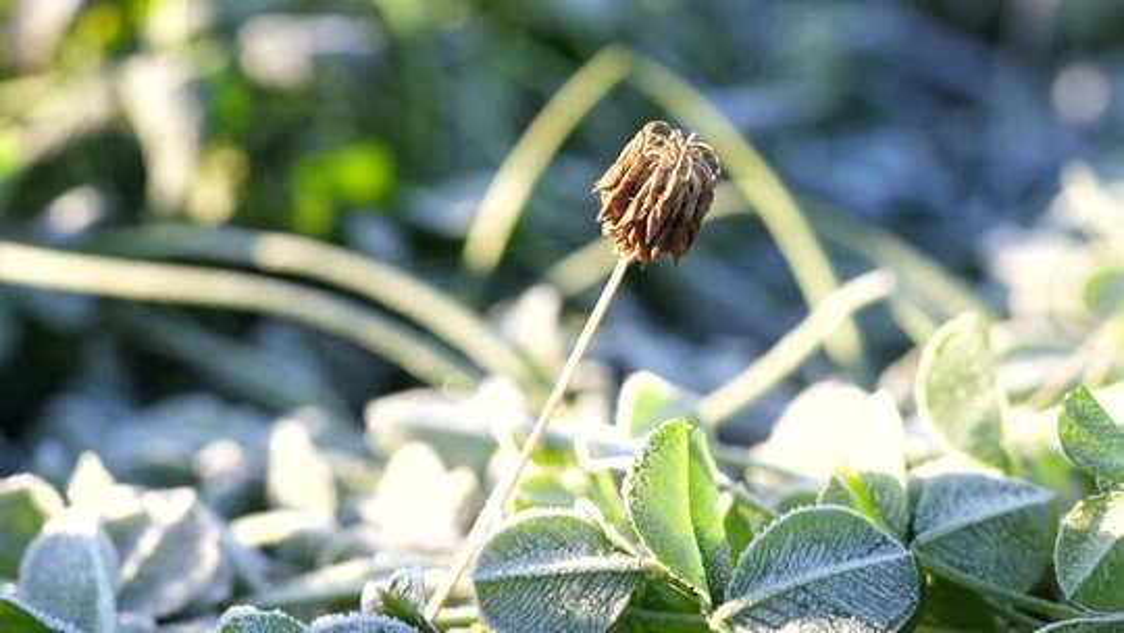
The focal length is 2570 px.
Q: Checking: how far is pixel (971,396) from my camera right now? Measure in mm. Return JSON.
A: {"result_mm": 337}
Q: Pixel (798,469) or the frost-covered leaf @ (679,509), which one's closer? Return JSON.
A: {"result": "frost-covered leaf @ (679,509)"}
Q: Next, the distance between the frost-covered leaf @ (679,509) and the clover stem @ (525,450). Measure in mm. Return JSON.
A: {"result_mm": 19}
